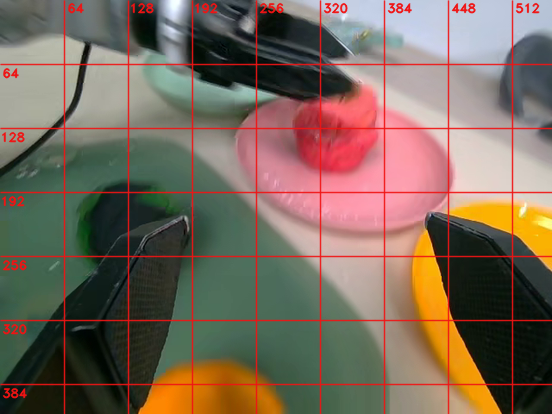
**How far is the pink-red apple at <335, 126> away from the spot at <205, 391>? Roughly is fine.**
Roughly 0.21 meters

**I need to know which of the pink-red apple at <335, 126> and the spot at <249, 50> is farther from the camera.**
The pink-red apple at <335, 126>

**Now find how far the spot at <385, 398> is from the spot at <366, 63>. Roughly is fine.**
Roughly 0.47 meters

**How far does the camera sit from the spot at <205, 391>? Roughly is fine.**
Roughly 0.13 meters

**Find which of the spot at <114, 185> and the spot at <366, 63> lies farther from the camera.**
The spot at <366, 63>

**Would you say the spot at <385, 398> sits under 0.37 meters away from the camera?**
Yes

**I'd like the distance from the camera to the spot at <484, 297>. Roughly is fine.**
Roughly 0.07 meters

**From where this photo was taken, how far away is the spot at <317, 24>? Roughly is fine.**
Roughly 0.25 meters

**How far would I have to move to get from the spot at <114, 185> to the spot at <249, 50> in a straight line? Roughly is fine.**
Roughly 0.11 meters

